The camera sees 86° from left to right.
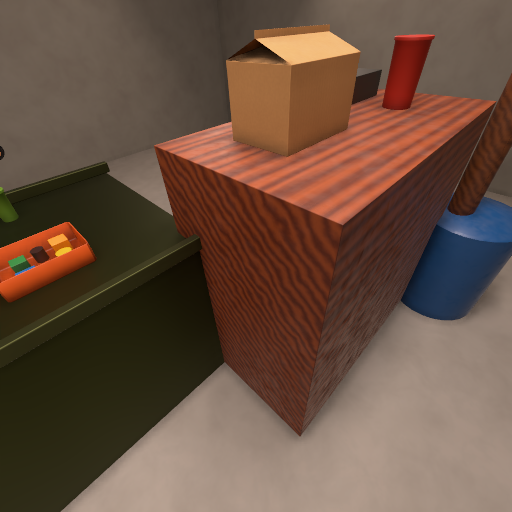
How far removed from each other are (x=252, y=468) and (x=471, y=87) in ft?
10.37

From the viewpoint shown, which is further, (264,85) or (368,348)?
(368,348)

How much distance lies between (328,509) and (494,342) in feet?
3.82

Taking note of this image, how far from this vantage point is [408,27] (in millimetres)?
2408

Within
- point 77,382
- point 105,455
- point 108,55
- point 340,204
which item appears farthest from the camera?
point 108,55

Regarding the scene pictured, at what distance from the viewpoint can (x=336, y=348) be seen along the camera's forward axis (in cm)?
85.6

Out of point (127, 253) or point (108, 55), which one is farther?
point (108, 55)

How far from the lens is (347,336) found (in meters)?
0.90

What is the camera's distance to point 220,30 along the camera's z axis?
380.4 centimetres

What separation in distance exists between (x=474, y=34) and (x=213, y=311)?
2922mm

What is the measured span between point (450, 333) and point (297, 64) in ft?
5.05

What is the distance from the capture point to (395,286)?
1.21m

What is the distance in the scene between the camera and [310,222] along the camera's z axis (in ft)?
1.61

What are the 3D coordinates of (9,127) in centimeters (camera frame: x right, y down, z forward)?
(-246.1, -128.3, 273.2)

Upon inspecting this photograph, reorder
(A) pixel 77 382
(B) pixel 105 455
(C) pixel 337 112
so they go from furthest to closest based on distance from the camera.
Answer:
(B) pixel 105 455 → (A) pixel 77 382 → (C) pixel 337 112

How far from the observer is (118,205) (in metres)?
1.13

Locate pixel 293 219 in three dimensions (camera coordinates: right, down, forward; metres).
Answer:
(0.071, -0.069, 0.517)

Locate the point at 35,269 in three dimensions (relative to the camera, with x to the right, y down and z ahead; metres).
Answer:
(-0.601, 0.037, 0.746)

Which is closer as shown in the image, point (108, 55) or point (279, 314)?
point (279, 314)

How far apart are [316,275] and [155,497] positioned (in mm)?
1073

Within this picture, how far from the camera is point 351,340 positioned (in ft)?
3.27

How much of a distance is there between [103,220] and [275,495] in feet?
3.93

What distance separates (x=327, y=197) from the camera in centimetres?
51.0
